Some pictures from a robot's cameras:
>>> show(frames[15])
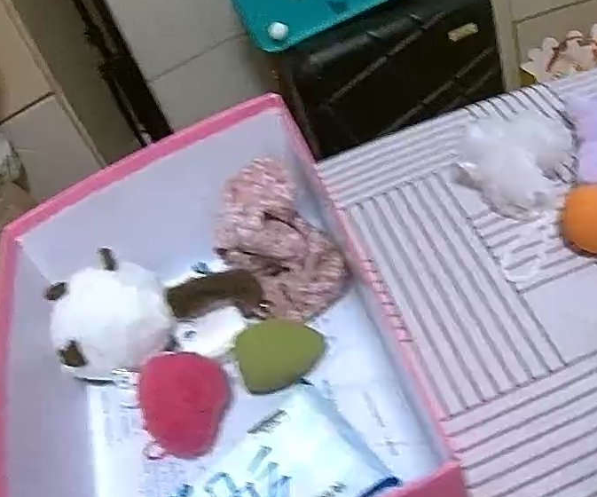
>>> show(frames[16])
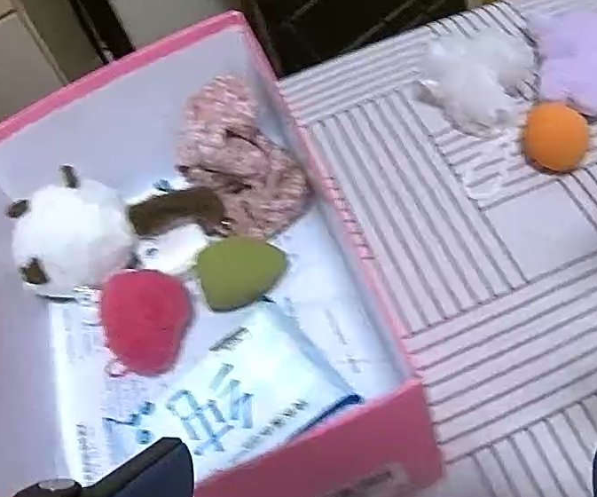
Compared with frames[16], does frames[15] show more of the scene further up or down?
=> up
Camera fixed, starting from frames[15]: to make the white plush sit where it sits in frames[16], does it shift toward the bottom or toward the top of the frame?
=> toward the top
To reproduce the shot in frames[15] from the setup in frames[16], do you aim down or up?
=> up
